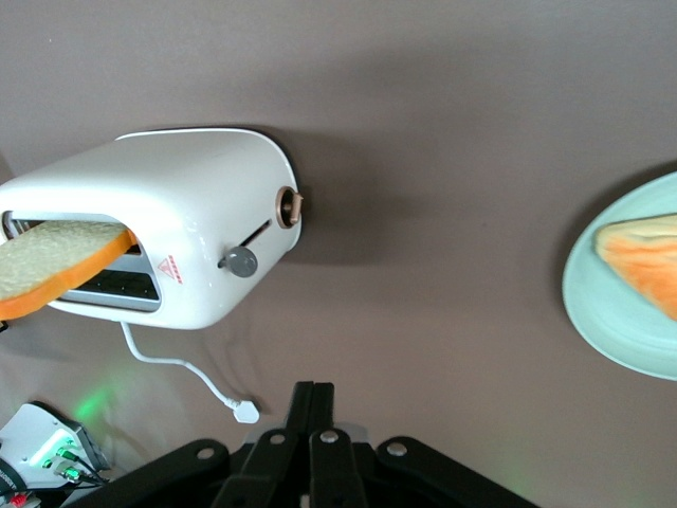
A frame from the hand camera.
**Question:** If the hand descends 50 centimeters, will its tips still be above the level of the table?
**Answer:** no

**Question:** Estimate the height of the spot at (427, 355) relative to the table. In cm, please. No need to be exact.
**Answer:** It's 0 centimeters up.

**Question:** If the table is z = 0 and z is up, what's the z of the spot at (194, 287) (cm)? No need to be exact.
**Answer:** Its height is 16 centimeters.

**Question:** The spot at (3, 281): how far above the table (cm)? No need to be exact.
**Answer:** Its height is 22 centimeters.

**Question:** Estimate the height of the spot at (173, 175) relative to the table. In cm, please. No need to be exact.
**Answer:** It's 13 centimeters up.

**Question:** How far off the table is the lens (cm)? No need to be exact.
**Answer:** It's 35 centimeters up.

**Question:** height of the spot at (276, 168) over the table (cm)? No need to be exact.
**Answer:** Its height is 4 centimeters.

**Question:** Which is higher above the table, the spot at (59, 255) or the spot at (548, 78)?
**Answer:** It's the spot at (59, 255).

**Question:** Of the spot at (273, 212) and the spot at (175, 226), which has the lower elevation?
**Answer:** The spot at (273, 212) is lower.

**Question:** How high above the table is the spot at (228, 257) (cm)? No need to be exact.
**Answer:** It's 14 centimeters up.

